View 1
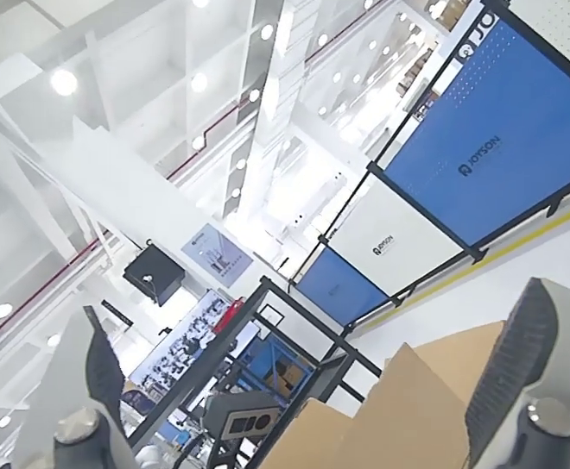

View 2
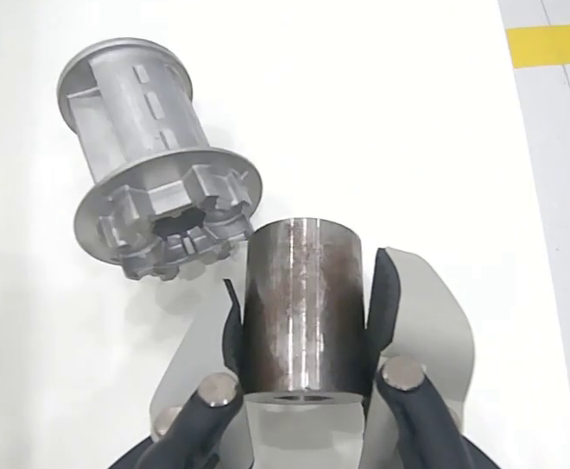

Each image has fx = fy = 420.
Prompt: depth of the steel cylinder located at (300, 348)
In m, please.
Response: 0.10m

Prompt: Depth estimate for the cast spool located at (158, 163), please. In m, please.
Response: 0.11m

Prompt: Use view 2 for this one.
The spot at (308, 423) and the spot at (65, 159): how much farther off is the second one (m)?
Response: 0.03m

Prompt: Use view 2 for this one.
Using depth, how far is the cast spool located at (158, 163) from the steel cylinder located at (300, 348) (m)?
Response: 0.06m

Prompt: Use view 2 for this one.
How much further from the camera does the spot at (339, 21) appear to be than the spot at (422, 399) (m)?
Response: 0.11m

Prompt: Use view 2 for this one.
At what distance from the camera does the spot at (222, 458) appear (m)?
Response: 0.08m

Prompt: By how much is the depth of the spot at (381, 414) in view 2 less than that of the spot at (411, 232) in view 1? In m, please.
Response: 3.56m

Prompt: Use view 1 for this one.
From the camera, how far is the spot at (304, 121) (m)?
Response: 5.62m

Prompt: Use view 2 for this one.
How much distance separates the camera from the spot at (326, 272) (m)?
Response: 0.11m

